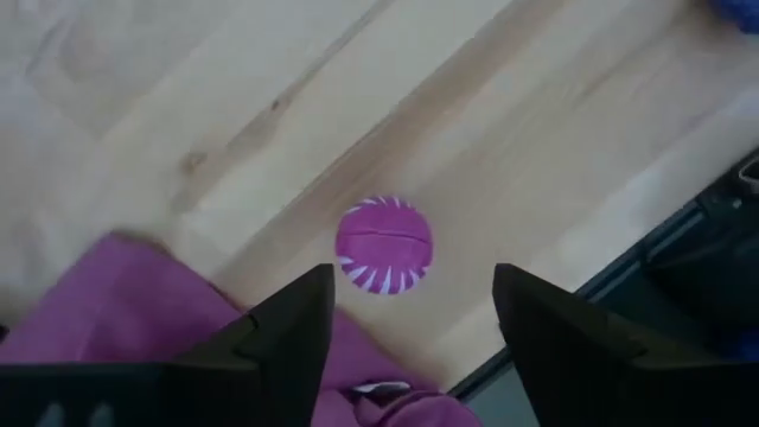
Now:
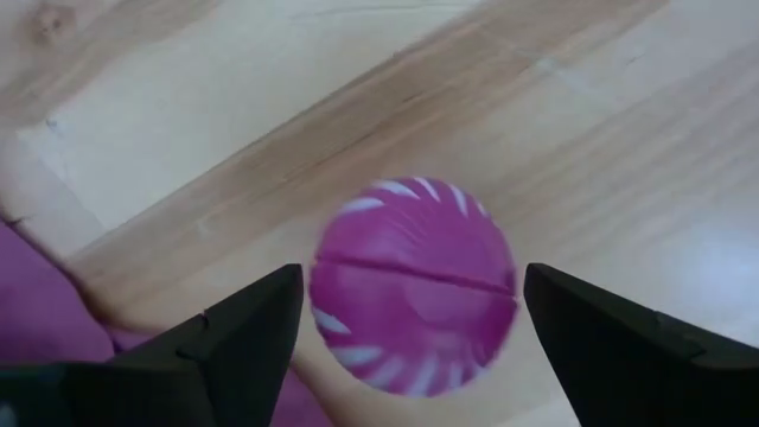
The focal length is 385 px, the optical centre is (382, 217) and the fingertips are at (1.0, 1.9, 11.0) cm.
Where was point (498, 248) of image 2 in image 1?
[420, 222]
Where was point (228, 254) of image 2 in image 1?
[292, 256]
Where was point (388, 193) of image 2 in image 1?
[364, 203]
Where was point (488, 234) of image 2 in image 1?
[413, 216]
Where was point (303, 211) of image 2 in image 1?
[326, 227]
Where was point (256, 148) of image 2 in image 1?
[300, 197]
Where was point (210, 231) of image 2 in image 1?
[281, 246]
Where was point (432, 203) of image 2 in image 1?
[384, 206]
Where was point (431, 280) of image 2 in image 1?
[387, 235]
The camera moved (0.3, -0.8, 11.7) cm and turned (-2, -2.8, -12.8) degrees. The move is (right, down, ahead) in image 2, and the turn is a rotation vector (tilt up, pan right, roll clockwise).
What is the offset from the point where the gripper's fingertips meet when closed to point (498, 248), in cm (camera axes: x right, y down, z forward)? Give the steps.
Match in image 1: (420, 222)
Lens distortion: small
Without the rotation = (420, 222) rotated by (2, 2.8, 12.8) degrees = (438, 219)
Parallax in x = 438 - 498 = -60 px
Pixels from centre = 438 - 382 = 56 px
Depth = (focal length * move right - pixels from centre * move ahead) / parallax = (385 * 0.3 - 56 * 11.7) / (-60) = (115.5 - 655.2) / (-60) = -539.7 / (-60) = 9.0 cm
Right of the camera = (x - centre x) * depth / focal length = (498 - 382) * 9.0 / 385 = 2.7 cm
Down from the camera = (y - centre y) * depth / focal length = (248 - 217) * 9.0 / 385 = 0.7 cm
Offset = (right, down, depth) - fingertips = (2.7, 0.7, 9.0) - (1.0, 1.9, 11.0) = (1.7, -1.2, -2.0) cm
If I closed now, would that point be between the fingertips? maybe
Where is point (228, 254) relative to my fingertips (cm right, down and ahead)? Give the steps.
Match in image 1: (292, 256)
Lens distortion: small
Without the rotation = (292, 256) rotated by (2, 2.8, 12.8) degrees = (307, 224)
Parallax in x = 307 - 228 = 79 px
Pixels from centre = 307 - 382 = -75 px
Depth = (focal length * move right - pixels from centre * move ahead) / parallax = (385 * 0.3 - (-75) * 11.7) / 79 = (115.5 - (-877.5)) / 79 = 993 / 79 = 12.6 cm
Right of the camera = (x - centre x) * depth / focal length = (228 - 382) * 12.6 / 385 = -5.0 cm
Down from the camera = (y - centre y) * depth / focal length = (254 - 217) * 12.6 / 385 = 1.2 cm
Offset = (right, down, depth) - fingertips = (-5.0, 1.2, 12.6) - (1.0, 1.9, 11.0) = (-6.0, -0.7, 1.6) cm
If I closed now, would that point be between the fingertips? no
